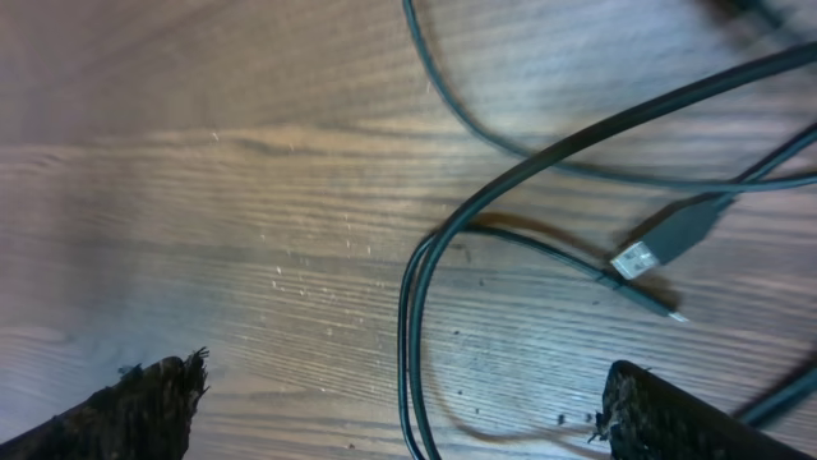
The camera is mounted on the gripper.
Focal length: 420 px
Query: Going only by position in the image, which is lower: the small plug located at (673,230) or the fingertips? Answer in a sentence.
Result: In the image, the fingertips appear lower than the small plug located at (673,230).
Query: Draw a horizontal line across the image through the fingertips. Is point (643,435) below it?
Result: Yes.
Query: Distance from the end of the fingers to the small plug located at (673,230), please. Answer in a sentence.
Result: The separation between the fingertips and the small plug located at (673,230) measures 0.130 metres.
